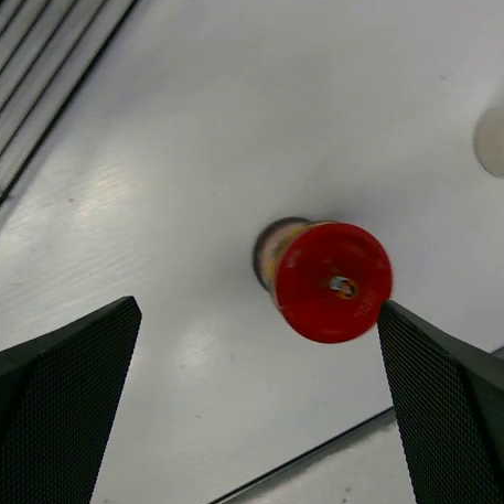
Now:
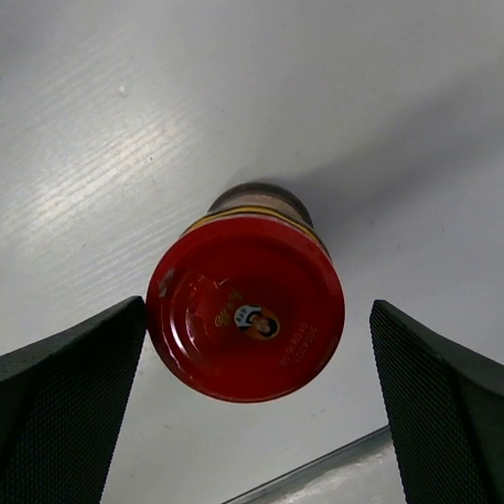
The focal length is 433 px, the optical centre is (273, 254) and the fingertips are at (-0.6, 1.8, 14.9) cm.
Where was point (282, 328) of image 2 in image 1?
[358, 291]
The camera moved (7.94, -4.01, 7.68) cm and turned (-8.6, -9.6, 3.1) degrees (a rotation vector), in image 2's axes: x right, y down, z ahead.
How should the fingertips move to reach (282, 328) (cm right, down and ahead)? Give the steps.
Match in image 1: (358, 291)
Lens distortion: small
Without the rotation = (358, 291) rotated by (8.6, 9.6, -3.1) degrees = (437, 219)
Shift in x = 437 - 282 = 155 px
Pixels from centre = 437 - 273 = 164 px
Depth = (focal length · move right - pixels from centre · move ahead) / shift = (433 · 7.94 - 164 · 7.68) / 155 = (3438.02 - 1259.52) / 155 = 2178.5 / 155 = 14.1 cm
Right of the camera = (x - centre x) · depth / focal length = (282 - 273) · 14.1 / 433 = 0.3 cm
Down from the camera = (y - centre y) · depth / focal length = (328 - 254) · 14.1 / 433 = 2.4 cm
From the fingertips = (right, down, depth) - fingertips = (0.3, 2.4, 14.1) - (-0.6, 1.8, 14.9) = (0.9, 0.6, -0.8) cm
Between the fingers? yes
